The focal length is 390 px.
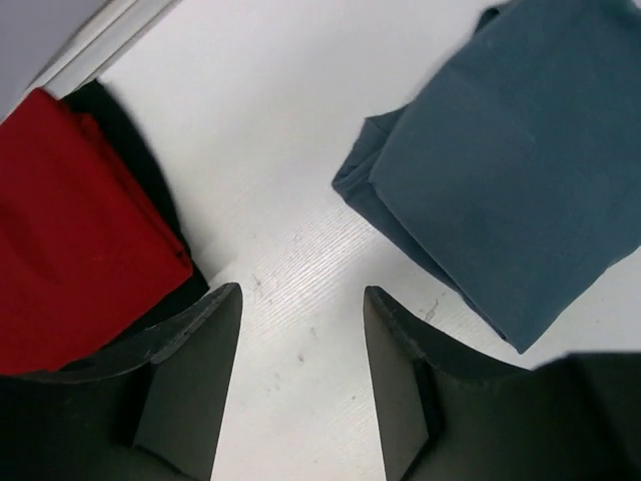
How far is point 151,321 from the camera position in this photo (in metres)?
0.357

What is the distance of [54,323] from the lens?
33.1cm

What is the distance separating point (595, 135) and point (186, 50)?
0.386 metres

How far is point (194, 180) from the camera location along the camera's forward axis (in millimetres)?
397

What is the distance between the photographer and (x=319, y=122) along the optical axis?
378 millimetres

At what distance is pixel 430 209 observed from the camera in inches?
12.76

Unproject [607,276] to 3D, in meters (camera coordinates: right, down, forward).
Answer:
(0.259, 0.026, 0.344)

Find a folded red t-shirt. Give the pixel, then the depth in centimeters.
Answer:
(70, 230), 33.0 centimeters

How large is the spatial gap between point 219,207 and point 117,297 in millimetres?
127

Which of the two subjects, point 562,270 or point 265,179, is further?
point 265,179

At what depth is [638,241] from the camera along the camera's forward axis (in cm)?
31.9

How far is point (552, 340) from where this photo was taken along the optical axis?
1.150 ft

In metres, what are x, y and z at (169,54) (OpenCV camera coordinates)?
(-0.150, -0.198, 0.398)

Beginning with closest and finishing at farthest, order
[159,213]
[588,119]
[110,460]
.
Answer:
[110,460]
[588,119]
[159,213]

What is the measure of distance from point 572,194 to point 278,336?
0.292 meters

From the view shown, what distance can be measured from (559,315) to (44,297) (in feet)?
1.432

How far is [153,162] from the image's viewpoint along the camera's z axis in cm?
39.3

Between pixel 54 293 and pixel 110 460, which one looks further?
pixel 54 293

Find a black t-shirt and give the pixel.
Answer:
[151,180]
